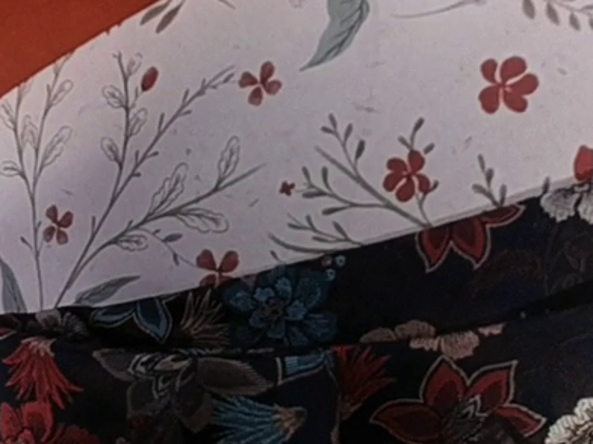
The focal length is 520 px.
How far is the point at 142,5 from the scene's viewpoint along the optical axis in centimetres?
15.6

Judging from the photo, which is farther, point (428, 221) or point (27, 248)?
point (27, 248)

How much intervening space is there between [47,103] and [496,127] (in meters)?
0.15

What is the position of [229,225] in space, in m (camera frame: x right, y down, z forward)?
(-0.019, 0.001, 0.143)

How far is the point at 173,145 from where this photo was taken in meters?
0.15

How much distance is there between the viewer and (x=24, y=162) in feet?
0.55

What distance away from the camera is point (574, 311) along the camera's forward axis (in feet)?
0.34

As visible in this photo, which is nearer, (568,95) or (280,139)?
(568,95)

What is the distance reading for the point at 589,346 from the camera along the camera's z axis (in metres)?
0.10

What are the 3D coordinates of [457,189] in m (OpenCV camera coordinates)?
(0.041, -0.008, 0.125)

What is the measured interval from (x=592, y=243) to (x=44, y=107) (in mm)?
178

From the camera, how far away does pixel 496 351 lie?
10.9 centimetres

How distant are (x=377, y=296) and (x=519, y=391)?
4.2 cm

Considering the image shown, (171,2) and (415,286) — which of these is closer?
(415,286)

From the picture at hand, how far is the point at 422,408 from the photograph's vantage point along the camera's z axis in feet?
0.38

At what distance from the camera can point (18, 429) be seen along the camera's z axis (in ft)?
0.33

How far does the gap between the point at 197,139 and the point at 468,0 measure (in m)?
0.09
